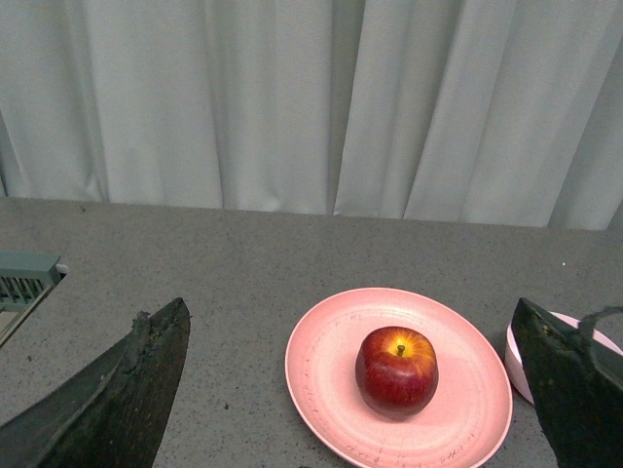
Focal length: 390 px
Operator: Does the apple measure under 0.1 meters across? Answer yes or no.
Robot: Yes
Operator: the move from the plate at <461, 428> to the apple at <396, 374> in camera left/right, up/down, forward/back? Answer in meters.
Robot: 0.071 to the left, 0.064 up, 0.034 back
